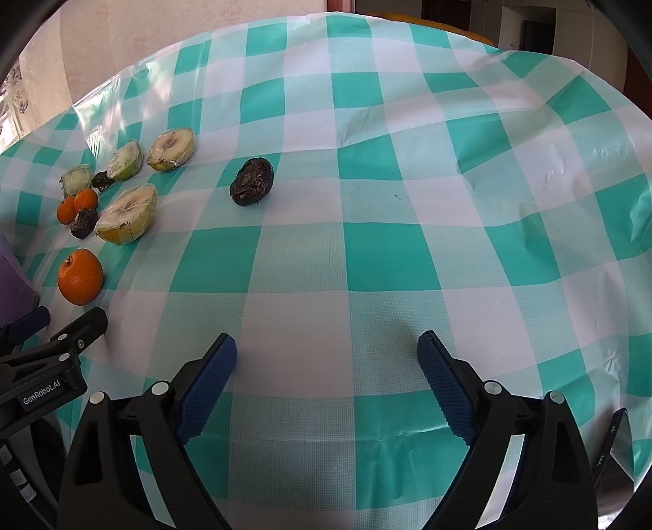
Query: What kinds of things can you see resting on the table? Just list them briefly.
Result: Orange round fruits, pale cut produce pieces, dark wrinkled items
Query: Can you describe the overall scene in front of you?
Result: I'm looking down at a table covered with a shiny teal-and-white checked cloth. A cluster of orange fruits, pale cut pieces of produce and dark wrinkled items sits towards the left, with one dark wrinkled item set apart from them. Black gripper parts with dark blue pads reach in from the bottom of the view.
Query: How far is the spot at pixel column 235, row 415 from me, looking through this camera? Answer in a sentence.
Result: The spot at pixel column 235, row 415 sits about 0.097 m away.
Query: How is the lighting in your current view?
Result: The scene is well lit, with some glare reflecting off the shiny table covering.
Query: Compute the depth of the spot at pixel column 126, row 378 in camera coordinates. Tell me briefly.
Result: Approximately 0.101 m.
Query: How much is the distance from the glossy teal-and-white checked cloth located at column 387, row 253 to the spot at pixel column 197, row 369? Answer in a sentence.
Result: My estimate is 0.124 m.
